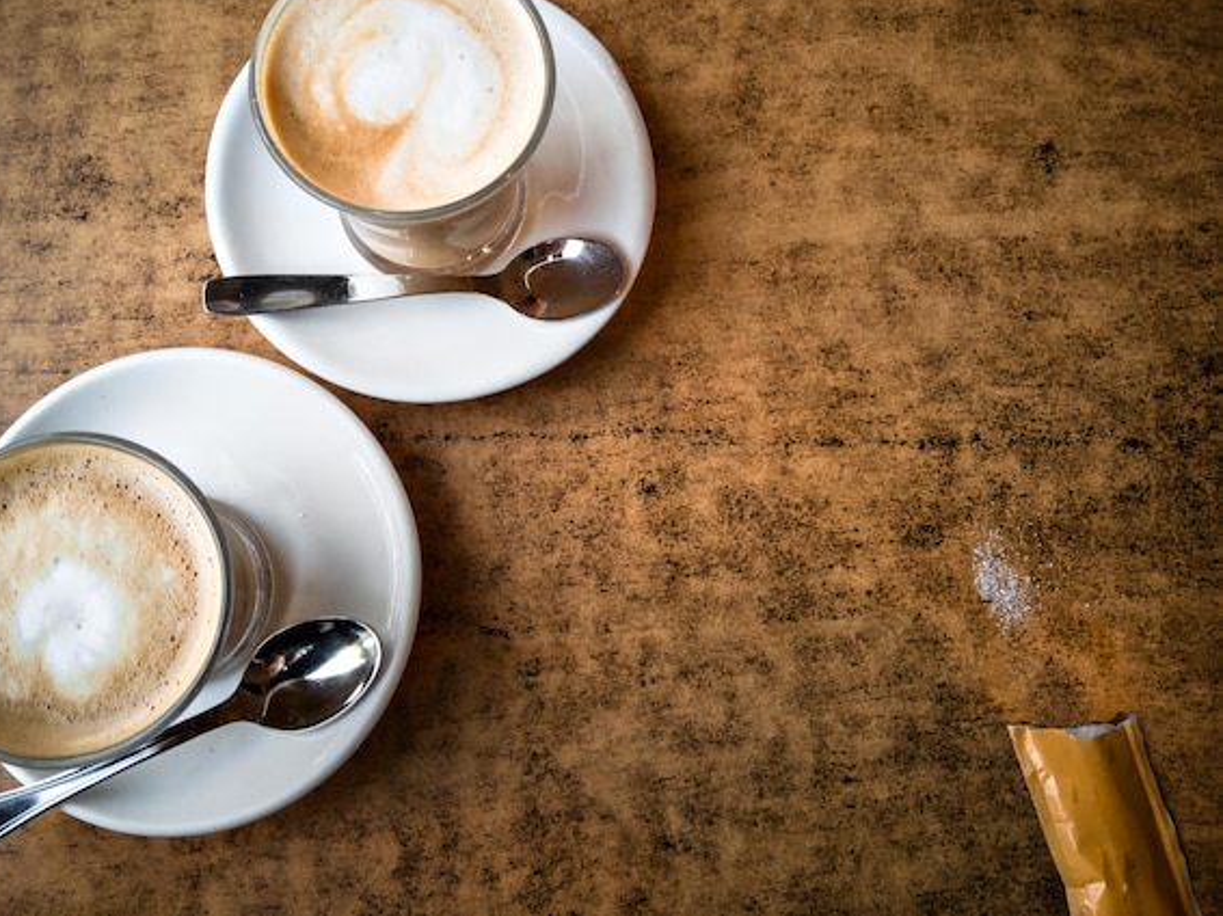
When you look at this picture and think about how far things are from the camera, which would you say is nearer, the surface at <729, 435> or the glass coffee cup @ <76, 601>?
the glass coffee cup @ <76, 601>
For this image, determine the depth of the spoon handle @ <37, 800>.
roughly 40.8 centimeters
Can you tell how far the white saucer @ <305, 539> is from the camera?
roughly 43.9 centimeters
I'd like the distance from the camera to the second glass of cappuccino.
roughly 42.0 centimeters
